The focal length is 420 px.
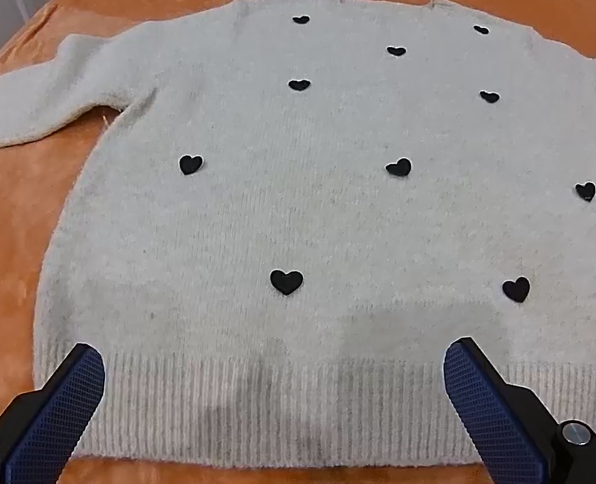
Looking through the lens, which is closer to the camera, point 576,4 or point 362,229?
point 362,229

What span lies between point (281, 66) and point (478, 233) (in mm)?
251

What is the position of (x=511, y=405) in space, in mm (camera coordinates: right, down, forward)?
(47, 36, 79)

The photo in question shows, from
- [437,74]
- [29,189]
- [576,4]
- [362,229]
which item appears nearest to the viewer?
[362,229]

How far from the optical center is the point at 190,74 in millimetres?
392

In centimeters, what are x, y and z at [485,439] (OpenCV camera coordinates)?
(4.5, 4.7, 8.5)

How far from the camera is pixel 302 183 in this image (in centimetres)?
30.8

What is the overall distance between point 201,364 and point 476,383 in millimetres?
177

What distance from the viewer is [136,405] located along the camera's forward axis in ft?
0.727

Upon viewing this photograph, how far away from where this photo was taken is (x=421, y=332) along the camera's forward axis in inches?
9.51

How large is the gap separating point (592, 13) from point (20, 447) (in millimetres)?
858

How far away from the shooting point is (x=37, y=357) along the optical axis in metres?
0.224

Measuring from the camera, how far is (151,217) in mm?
293

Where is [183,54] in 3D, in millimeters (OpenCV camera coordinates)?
(-123, -204, 415)

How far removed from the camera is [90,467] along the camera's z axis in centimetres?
20.4

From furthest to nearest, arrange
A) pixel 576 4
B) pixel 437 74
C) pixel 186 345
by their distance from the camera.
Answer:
pixel 576 4 > pixel 437 74 > pixel 186 345

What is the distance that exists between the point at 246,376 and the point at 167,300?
0.071 m

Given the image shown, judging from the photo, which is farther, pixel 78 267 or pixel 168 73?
pixel 168 73

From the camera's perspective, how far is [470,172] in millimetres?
310

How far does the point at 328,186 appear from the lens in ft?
1.006

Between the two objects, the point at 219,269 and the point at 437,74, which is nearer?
the point at 219,269

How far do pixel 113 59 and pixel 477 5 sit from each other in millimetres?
495

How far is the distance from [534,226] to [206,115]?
28.8cm
